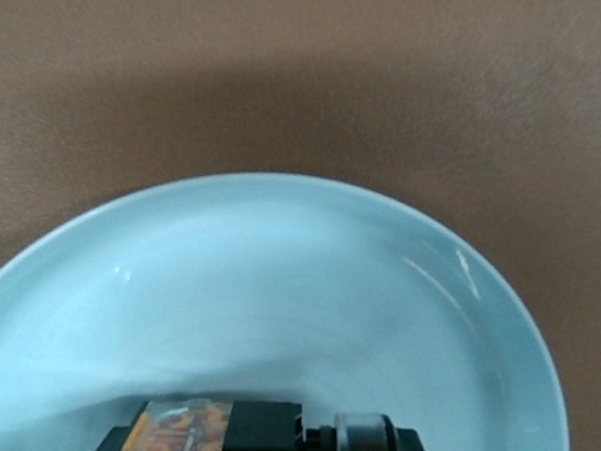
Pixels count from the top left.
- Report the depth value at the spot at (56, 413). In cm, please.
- approximately 15.2 centimetres
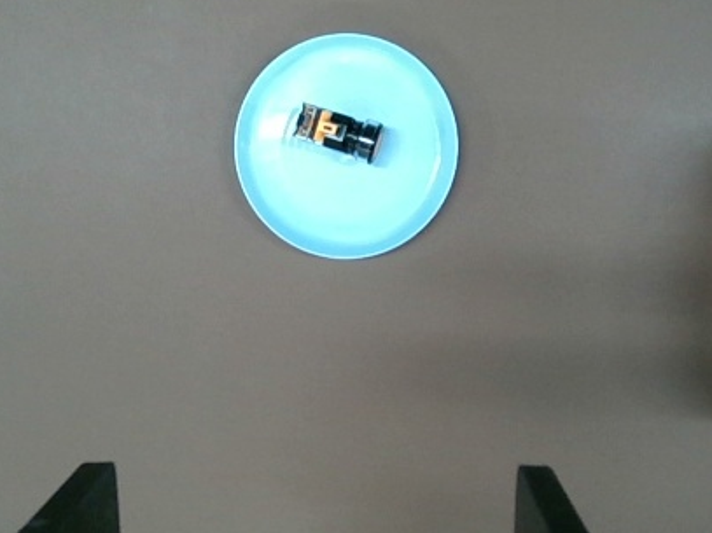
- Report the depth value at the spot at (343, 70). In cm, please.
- approximately 56.3 centimetres
